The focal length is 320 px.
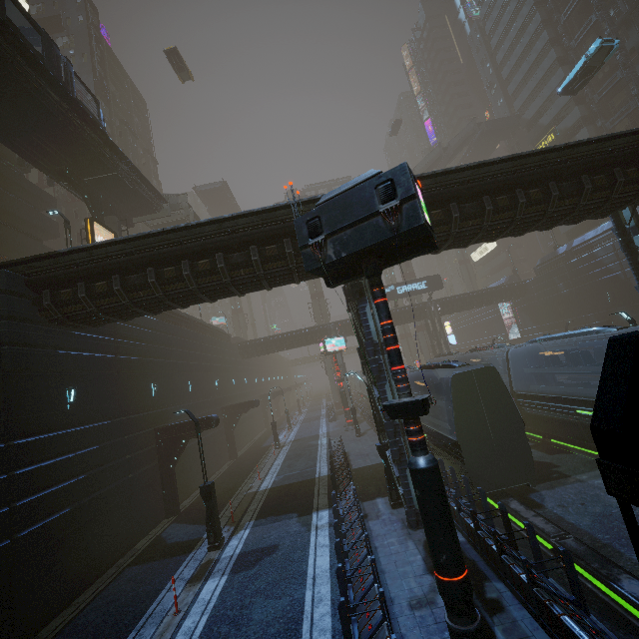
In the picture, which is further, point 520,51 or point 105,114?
point 520,51

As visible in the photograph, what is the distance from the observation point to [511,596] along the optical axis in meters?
7.35

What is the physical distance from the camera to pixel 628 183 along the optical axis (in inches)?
507

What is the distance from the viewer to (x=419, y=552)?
9727 mm

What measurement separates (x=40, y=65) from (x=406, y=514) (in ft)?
87.2

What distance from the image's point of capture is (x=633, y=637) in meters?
6.80

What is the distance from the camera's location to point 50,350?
12609 millimetres

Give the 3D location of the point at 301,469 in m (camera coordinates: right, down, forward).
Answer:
(-1.24, 10.12, 21.52)

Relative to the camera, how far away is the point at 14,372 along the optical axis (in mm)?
11156

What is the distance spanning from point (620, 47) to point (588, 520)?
51096mm

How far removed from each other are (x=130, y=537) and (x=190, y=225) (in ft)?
48.3

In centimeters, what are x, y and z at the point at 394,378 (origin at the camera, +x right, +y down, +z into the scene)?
(147, 116, 622)

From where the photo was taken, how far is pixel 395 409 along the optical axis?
6070 mm

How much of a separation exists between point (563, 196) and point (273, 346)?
34.2 metres

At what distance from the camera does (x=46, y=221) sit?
92.6ft

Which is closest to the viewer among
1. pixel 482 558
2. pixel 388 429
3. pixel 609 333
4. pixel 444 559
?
pixel 444 559

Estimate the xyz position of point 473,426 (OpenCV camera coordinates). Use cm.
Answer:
(621, 432, 1286)

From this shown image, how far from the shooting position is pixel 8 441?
10656mm

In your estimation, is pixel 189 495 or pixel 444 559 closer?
pixel 444 559

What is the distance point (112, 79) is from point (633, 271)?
66.2 metres

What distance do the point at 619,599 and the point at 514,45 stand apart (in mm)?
67088

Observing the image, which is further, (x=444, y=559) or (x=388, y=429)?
(x=388, y=429)

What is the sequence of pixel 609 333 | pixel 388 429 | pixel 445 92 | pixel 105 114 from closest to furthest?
pixel 388 429 → pixel 609 333 → pixel 105 114 → pixel 445 92
